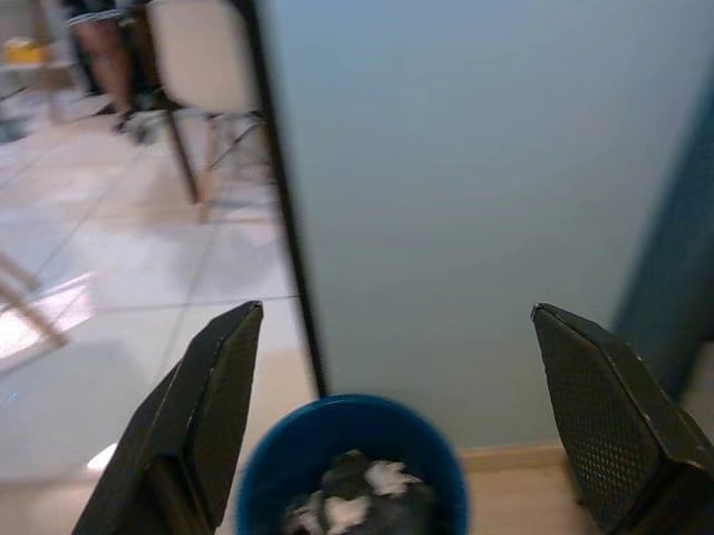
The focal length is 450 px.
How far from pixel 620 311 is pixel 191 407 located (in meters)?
0.655

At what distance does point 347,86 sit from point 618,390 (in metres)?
0.403

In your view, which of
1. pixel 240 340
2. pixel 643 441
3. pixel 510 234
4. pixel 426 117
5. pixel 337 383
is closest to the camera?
pixel 643 441

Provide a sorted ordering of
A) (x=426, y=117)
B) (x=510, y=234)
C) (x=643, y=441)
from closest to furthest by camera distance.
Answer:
(x=643, y=441), (x=426, y=117), (x=510, y=234)

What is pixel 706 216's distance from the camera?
1.442ft

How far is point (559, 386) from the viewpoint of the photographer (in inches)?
3.83

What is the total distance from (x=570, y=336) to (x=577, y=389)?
11mm

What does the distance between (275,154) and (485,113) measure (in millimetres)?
218

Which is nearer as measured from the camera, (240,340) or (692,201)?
(240,340)

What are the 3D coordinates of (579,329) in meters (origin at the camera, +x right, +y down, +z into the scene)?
(0.045, 0.013, 0.091)

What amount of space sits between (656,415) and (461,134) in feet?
1.399

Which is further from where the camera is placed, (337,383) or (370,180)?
(337,383)

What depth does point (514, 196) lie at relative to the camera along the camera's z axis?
0.513 metres

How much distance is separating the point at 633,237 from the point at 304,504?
597 millimetres

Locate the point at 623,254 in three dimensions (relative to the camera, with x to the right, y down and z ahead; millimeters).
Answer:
(340, -10, 574)

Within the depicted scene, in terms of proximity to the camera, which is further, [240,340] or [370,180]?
[370,180]

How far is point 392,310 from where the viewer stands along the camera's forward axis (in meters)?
0.626

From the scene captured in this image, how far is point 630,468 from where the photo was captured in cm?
7.1

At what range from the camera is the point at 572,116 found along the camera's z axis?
0.454 meters

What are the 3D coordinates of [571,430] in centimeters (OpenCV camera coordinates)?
(4.3, 3.4, 9.0)

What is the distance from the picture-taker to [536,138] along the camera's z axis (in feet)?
1.538

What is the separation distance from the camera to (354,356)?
68.6 centimetres

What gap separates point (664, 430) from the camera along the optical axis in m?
0.067
